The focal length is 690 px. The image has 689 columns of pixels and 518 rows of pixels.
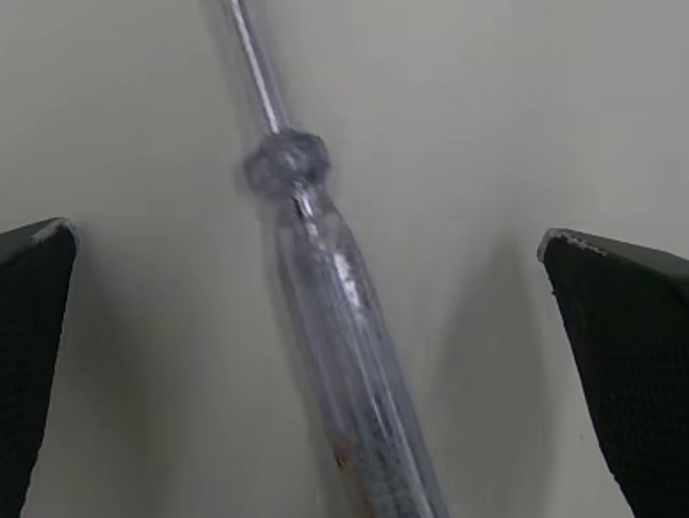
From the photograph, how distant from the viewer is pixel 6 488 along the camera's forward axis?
0.07 metres

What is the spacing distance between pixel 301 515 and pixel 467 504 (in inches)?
0.95

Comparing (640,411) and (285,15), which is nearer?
(640,411)

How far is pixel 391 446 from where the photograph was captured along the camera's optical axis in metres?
0.10

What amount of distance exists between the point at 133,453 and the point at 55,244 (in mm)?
31

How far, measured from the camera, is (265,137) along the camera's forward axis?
10.4cm

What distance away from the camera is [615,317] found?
8.7 centimetres

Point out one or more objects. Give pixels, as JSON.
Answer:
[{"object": "clear-handled screwdriver", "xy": [350, 350]}]

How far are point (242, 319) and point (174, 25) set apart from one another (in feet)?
0.15

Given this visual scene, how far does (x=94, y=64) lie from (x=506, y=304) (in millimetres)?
72

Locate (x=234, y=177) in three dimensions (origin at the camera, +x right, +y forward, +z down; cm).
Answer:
(-1.7, 10.2, -1.2)

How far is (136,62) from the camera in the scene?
98mm

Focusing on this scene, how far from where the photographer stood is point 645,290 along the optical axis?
0.265ft

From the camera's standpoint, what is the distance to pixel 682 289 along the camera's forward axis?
7.6 centimetres

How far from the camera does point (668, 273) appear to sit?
7.8cm

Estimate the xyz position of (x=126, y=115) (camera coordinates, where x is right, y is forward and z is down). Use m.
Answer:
(-0.032, 0.097, -0.021)
